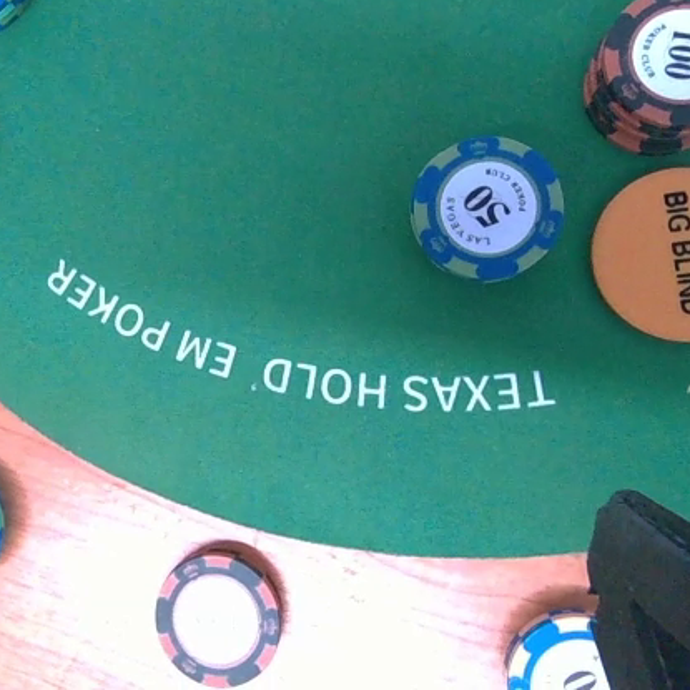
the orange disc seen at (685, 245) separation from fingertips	14.9 centimeters
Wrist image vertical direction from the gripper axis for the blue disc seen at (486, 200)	up
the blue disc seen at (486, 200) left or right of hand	right
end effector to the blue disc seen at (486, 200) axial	10.2 centimeters
